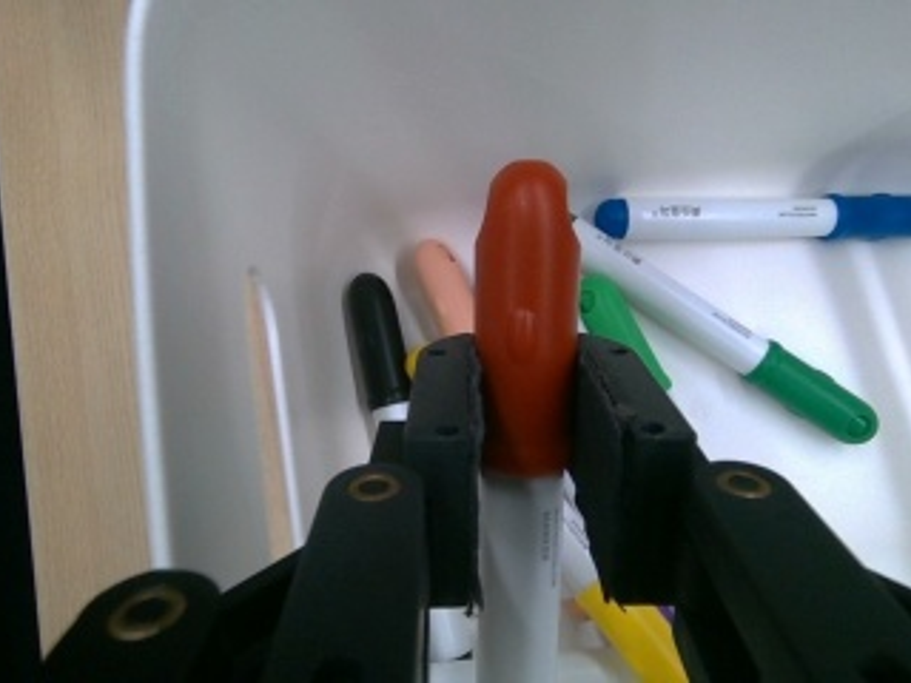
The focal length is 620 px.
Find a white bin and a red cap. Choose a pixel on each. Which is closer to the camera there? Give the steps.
White bin: at (331, 118), depth: about 14.7 cm
Red cap: at (528, 251), depth: about 9.2 cm
Comparison: 9.2 < 14.7
Answer: red cap
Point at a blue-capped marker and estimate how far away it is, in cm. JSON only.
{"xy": [844, 217], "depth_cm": 22.6}
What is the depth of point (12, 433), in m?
0.239
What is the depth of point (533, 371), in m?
0.093
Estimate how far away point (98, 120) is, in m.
0.232
